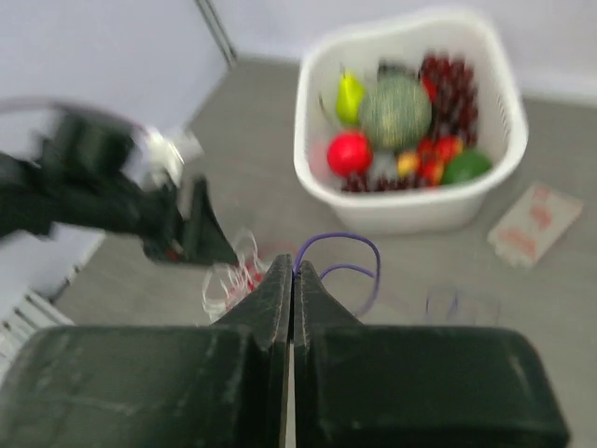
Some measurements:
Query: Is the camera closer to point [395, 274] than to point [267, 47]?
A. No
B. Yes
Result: B.
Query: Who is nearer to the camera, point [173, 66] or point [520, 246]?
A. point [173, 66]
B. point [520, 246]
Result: B.
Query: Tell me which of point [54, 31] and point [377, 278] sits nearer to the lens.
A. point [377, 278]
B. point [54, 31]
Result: A.
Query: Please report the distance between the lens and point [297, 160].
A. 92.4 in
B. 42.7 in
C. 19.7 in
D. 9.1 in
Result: C.
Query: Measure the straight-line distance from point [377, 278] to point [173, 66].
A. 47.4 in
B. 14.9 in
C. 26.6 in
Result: C.
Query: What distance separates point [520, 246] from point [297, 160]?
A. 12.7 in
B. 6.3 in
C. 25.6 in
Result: A.
